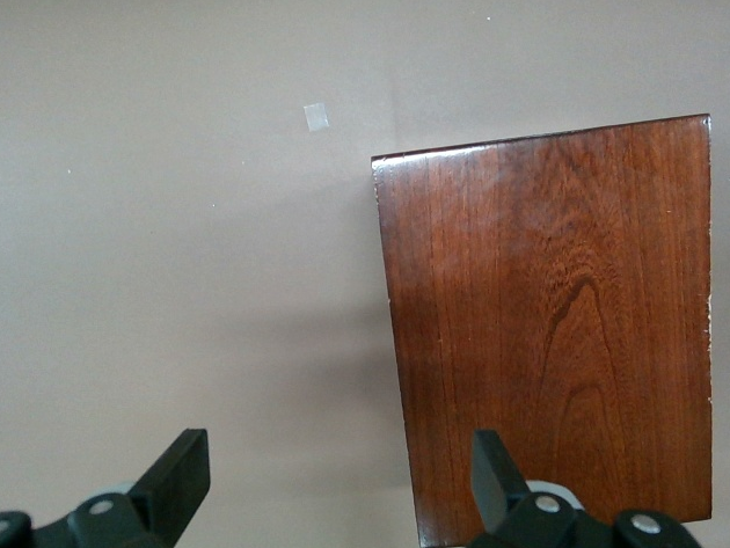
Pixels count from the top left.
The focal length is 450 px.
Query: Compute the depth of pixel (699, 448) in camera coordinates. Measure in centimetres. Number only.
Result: 37.4
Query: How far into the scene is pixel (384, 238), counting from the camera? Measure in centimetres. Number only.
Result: 35.0
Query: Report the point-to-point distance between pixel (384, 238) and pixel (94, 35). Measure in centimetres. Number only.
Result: 45.6
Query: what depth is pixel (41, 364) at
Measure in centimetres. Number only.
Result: 59.5
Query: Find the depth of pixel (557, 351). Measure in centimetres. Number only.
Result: 36.2
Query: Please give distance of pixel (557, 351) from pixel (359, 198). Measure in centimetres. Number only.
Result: 29.5
